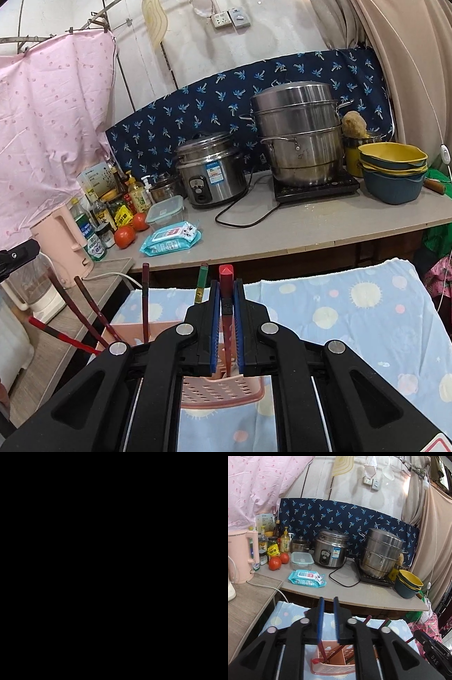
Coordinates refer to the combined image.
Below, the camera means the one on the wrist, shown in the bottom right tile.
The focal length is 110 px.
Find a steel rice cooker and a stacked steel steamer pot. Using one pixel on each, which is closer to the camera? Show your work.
Steel rice cooker: at (331, 550), depth ≈ 72.2 cm
Stacked steel steamer pot: at (380, 553), depth ≈ 63.3 cm
Compare the depths: 63.3 < 72.2
Answer: stacked steel steamer pot
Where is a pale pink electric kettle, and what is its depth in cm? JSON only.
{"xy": [241, 555], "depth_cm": 36.4}
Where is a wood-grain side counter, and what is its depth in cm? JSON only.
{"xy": [239, 607], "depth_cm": 29.6}
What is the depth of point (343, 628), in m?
0.070
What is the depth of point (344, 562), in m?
0.965
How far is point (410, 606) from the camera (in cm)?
56.1
